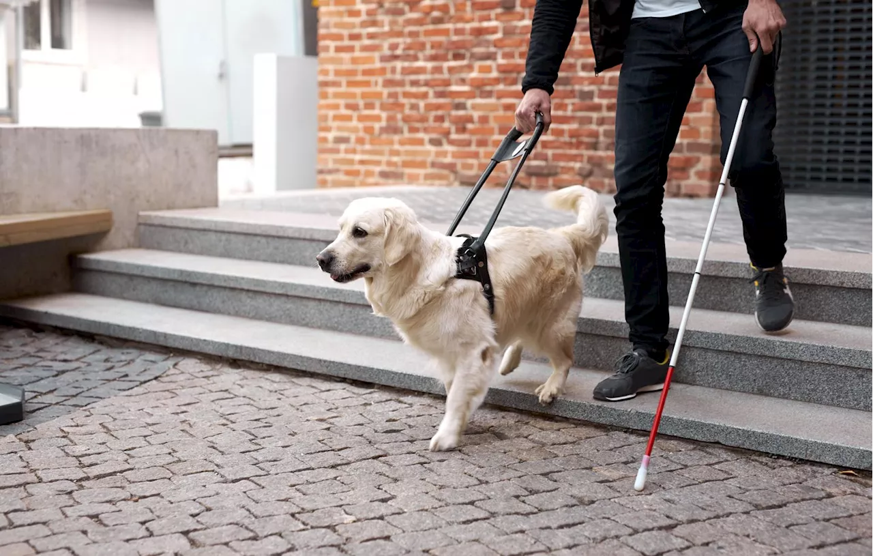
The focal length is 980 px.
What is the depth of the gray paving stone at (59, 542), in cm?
279.3
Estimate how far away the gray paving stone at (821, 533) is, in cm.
278.9
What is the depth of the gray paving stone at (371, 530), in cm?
283.4
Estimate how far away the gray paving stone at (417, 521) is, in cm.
290.6
